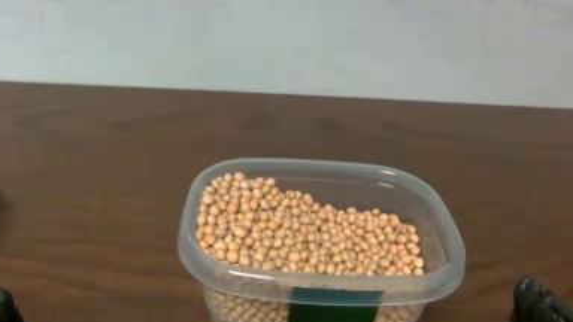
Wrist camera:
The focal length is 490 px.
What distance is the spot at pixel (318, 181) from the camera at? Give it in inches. 13.3
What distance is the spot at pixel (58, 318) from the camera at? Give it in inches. 11.5
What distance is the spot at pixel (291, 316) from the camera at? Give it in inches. 10.4
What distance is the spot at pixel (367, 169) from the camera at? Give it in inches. 13.4
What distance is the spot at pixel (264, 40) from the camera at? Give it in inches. 23.6
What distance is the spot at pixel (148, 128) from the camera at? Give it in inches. 20.4
